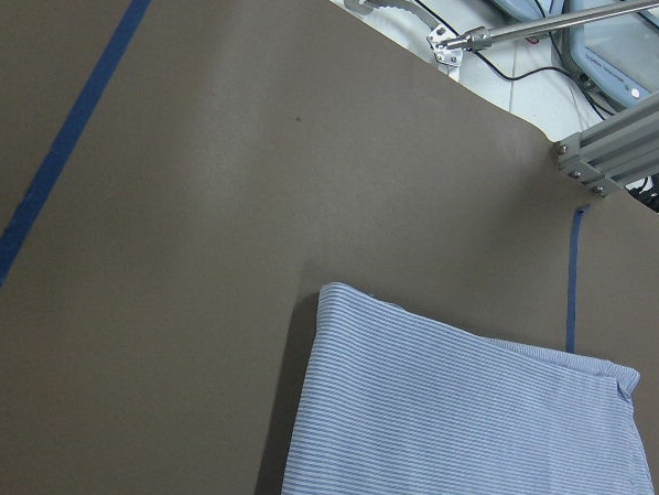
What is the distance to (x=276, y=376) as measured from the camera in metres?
0.297

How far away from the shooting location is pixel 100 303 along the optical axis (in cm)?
26.2

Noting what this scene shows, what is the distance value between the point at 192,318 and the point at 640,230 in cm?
46.3

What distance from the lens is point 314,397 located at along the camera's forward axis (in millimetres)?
301

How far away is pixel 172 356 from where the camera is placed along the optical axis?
0.272 metres

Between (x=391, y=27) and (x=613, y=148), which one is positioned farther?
(x=391, y=27)

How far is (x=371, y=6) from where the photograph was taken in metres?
0.562

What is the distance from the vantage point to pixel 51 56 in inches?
11.18

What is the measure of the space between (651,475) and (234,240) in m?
0.399

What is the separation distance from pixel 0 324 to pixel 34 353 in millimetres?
20

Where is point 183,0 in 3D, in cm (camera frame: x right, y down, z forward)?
(-9.6, -16.3, 33.6)

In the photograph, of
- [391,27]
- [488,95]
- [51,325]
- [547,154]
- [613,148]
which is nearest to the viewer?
[51,325]

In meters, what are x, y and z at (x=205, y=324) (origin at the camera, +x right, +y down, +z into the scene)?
(-0.069, 0.043, 0.285)

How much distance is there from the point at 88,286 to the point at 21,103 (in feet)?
0.345

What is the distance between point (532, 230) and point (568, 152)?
0.291 ft

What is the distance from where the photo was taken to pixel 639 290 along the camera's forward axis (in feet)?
1.620

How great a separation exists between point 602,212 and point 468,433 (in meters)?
0.276

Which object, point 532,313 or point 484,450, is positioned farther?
point 532,313

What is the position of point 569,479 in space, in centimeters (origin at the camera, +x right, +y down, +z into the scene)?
(17.6, 17.0, 37.8)

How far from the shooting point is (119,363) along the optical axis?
25.8 centimetres

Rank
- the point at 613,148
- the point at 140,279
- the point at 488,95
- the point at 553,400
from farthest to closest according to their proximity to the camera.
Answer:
the point at 488,95 → the point at 613,148 → the point at 553,400 → the point at 140,279

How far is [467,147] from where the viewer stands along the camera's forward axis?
432 millimetres

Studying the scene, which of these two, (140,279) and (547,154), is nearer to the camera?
(140,279)
